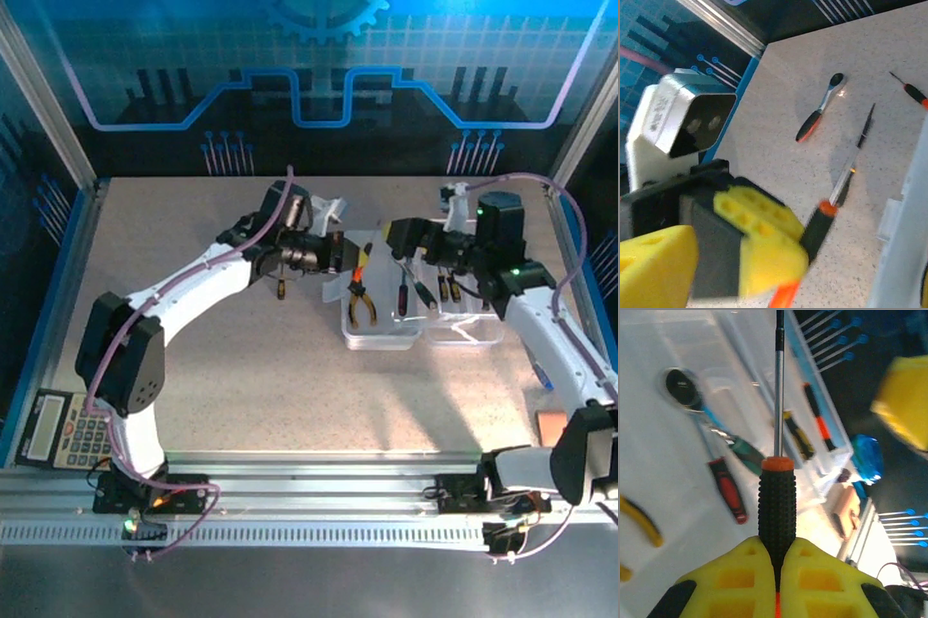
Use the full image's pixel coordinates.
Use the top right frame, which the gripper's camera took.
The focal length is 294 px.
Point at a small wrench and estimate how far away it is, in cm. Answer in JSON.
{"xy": [820, 106], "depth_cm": 54.1}
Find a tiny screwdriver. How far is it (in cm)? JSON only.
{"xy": [911, 91], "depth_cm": 41.6}
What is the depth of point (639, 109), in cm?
15.8
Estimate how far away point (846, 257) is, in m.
0.381
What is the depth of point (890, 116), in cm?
43.5
